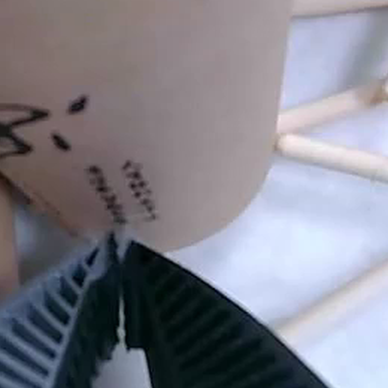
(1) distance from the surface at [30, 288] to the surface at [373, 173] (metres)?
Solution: 0.07 m
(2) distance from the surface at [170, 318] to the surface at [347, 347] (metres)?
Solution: 0.05 m
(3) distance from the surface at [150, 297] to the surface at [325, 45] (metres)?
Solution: 0.07 m
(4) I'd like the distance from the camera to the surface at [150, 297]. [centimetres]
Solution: 11 cm
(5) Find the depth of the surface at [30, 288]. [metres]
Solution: 0.11 m
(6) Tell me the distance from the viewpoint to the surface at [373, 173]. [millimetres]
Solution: 142 mm
